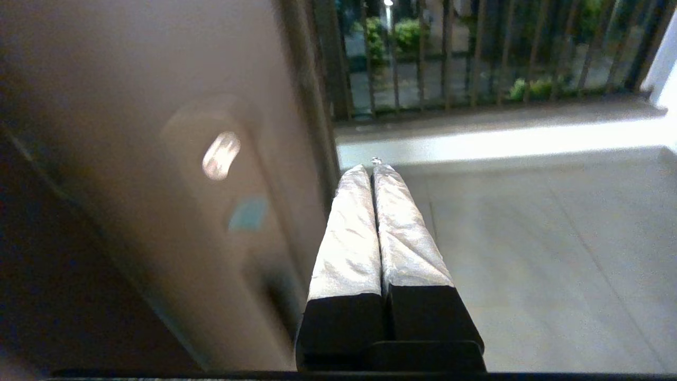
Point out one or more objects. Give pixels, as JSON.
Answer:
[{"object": "brown stile", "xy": [201, 238]}]

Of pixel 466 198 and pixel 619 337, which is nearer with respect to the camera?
pixel 619 337

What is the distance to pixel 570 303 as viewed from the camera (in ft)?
3.955

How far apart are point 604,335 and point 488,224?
1.898ft

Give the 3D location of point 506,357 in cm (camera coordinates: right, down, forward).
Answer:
(54.3, 52.0, 109.9)

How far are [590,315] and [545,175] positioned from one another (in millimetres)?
746

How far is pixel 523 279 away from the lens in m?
1.306

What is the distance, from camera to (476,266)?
4.548ft

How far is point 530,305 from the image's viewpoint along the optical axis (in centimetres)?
122.3

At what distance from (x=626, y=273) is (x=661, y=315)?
6.58 inches

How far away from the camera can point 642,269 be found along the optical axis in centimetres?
125.3

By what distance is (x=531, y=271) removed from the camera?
1322 millimetres

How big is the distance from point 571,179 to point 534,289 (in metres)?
0.687

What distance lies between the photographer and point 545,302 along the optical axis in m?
1.220

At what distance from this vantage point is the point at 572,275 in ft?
4.200

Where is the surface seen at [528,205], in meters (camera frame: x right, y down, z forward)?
(0.875, 0.036, 1.570)
